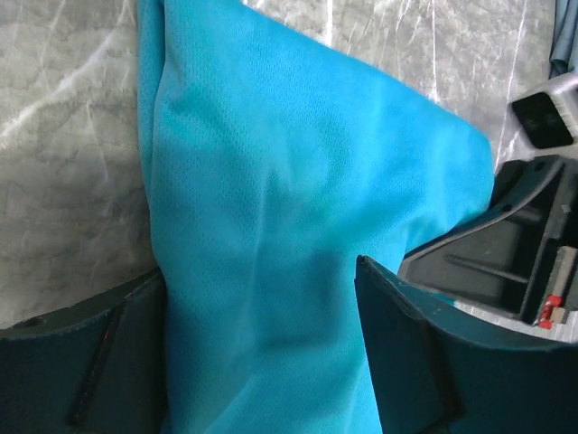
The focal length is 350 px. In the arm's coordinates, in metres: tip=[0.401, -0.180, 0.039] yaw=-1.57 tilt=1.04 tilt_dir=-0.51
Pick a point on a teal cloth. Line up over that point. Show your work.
Teal cloth: pixel (292, 162)
Going straight down, the gripper lands at: (273, 261)
Offset right in the picture ≈ 0.007 m
Offset up in the picture ≈ 0.042 m
Picture right, in the arm's axes = (cos(yaw), sin(yaw)) = (cos(-1.57), sin(-1.57)) = (0.001, -1.000)
Picture up, in the arm's axes = (-sin(yaw), cos(yaw)) = (1.000, 0.001)
Move = offset right * picture right + offset up * picture up = 0.007 * (0.001, -1.000) + 0.042 * (1.000, 0.001) = (0.042, -0.007) m
Target = tip + move = (0.401, -0.180) + (0.042, -0.007) = (0.443, -0.187) m
Distance to move = sqrt(0.042^2 + (-0.007)^2) = 0.043 m
Lined up before moving (within 0.02 m)? 0.043 >= 0.02, so no
